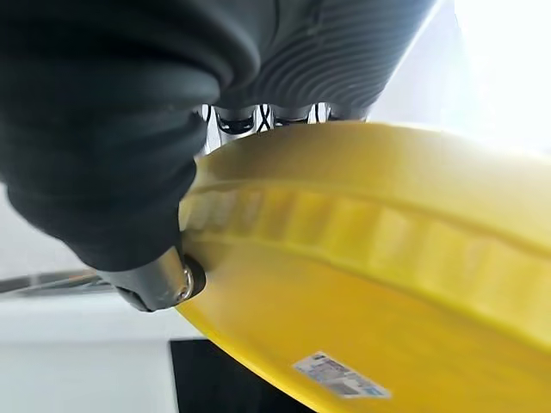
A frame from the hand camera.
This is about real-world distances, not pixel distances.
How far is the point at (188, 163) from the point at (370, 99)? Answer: 6.1 cm
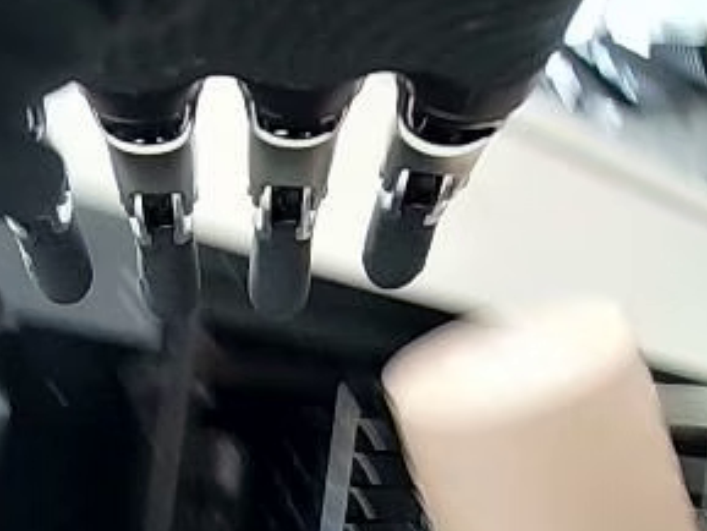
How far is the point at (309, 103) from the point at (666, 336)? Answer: 43.4 cm
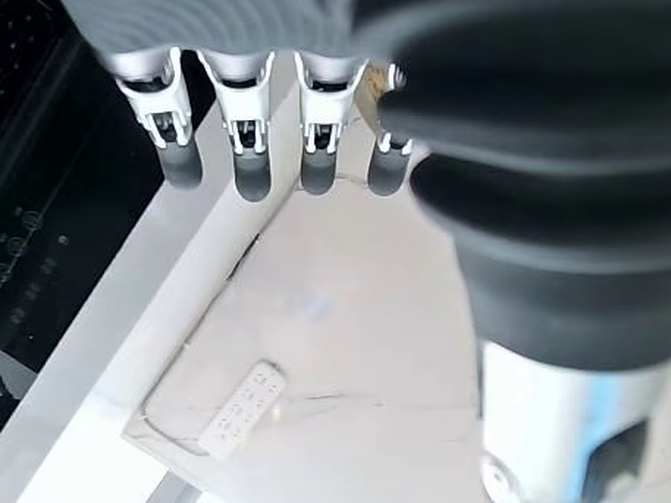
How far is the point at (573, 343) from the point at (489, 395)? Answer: 1.8 cm
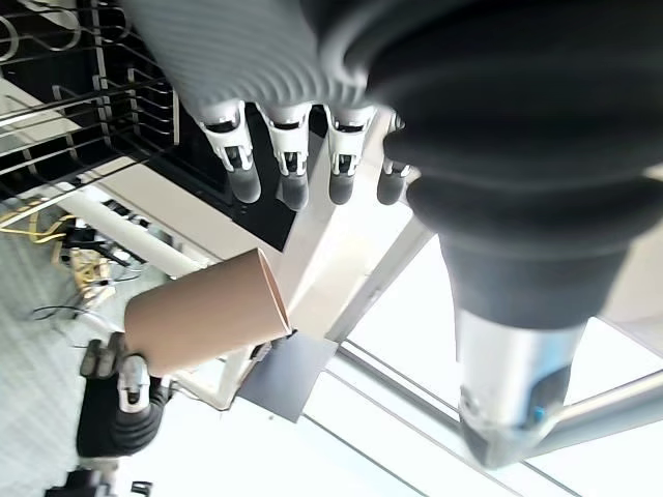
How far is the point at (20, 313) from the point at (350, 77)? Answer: 143.0 cm
